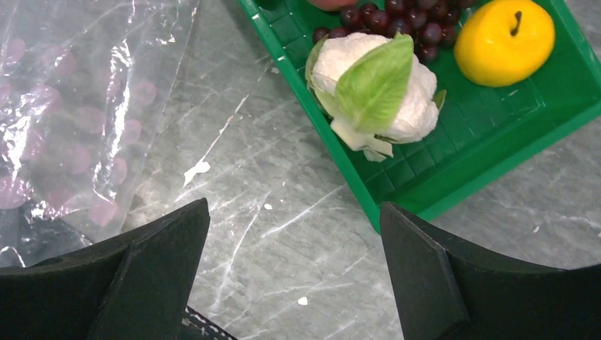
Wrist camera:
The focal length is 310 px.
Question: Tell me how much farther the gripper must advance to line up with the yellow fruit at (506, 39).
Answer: 17.3 centimeters

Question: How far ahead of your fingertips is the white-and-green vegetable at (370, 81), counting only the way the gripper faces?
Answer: 8.7 centimeters

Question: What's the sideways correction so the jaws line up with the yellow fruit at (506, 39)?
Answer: 17.8 centimeters right

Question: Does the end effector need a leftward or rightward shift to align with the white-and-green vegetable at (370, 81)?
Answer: right

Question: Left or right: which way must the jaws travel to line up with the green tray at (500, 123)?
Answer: right

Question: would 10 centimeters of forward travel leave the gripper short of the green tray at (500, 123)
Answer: yes

